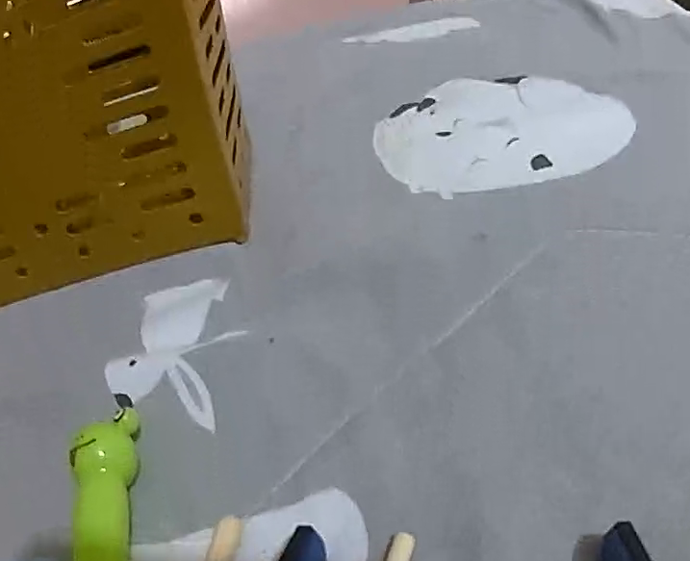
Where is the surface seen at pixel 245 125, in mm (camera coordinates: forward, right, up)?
(248, -44, 67)

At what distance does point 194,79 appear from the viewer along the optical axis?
0.171 metres

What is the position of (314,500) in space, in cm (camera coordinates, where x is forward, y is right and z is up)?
(12.7, -0.8, -4.9)

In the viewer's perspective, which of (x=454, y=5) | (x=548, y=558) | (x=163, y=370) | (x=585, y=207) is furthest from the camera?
(x=454, y=5)

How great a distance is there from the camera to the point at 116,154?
0.593 ft

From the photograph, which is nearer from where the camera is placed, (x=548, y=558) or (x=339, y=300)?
(x=548, y=558)

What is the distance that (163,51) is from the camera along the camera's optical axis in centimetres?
16.2

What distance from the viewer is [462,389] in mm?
143

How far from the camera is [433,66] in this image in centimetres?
28.8

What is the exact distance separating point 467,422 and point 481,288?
0.047 m

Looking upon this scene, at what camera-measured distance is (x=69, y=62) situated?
157 millimetres

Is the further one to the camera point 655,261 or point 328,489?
point 655,261

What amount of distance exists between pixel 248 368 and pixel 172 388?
0.074 ft

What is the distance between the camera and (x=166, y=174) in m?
0.189

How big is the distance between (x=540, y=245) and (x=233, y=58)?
245 mm

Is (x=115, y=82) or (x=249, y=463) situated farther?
(x=115, y=82)

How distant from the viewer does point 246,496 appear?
0.131m

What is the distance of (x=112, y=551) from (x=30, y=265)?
12.5 cm

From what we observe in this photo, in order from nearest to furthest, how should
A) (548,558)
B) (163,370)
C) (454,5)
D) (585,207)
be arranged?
1. (548,558)
2. (163,370)
3. (585,207)
4. (454,5)

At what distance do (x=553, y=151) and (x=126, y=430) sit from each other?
0.587 ft

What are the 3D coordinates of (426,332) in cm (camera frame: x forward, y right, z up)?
(15.9, 2.2, -1.4)

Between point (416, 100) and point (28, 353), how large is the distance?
0.190 metres

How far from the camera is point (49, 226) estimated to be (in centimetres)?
19.2
